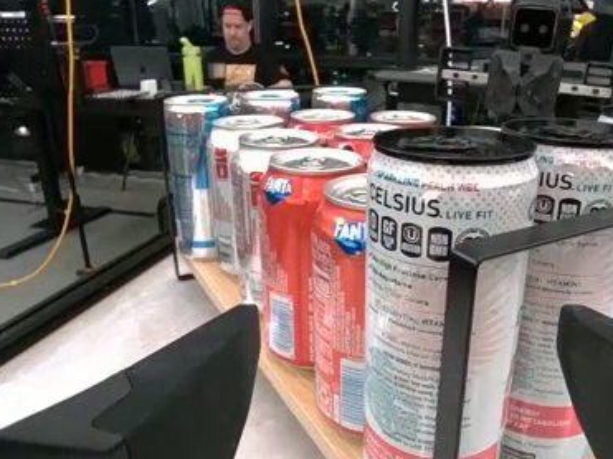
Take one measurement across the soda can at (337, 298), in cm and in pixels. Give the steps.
Actual size ~ 12.2 cm
Edge pixels: (336, 423), (339, 178)
Size in the image = sqrt((339 - 336)**2 + (423 - 178)**2) = 245 px
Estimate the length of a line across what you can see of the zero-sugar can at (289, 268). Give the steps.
Actual size ~ 12.4 cm
Edge pixels: (269, 349), (319, 148)
Size in the image = sqrt((319 - 269)**2 + (349 - 148)**2) = 207 px
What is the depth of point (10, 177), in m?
3.448
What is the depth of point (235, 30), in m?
2.617
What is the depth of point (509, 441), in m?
0.229
